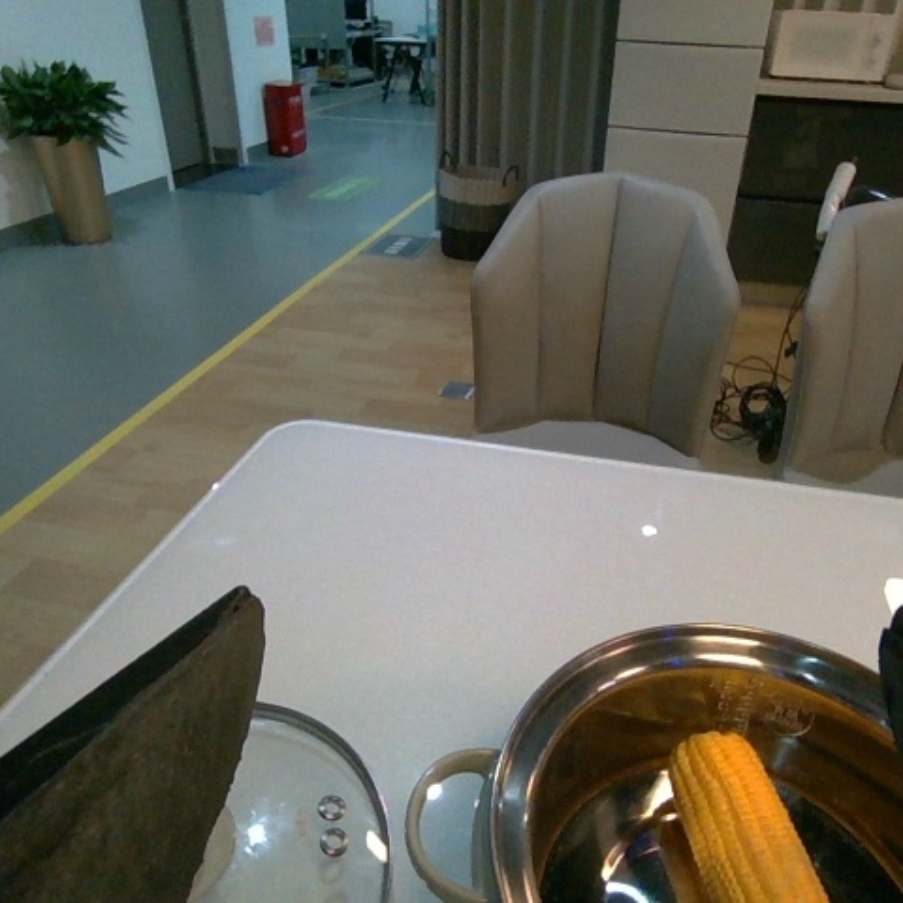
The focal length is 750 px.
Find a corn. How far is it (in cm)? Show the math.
Pixel: (747, 847)
Opposite edges: (691, 848), (784, 806)
Size in pixels = √((784 - 691)² + (848 - 806)²) = 102 px
True size ≈ 5.0 cm
Depth = focal length × true size / size in pixels = 750 × 5.0 / 102 = 36.8 cm
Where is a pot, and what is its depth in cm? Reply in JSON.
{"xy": [574, 823], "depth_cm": 38.3}
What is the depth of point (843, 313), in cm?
125.7
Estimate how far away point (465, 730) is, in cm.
51.2
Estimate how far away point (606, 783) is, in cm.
39.6
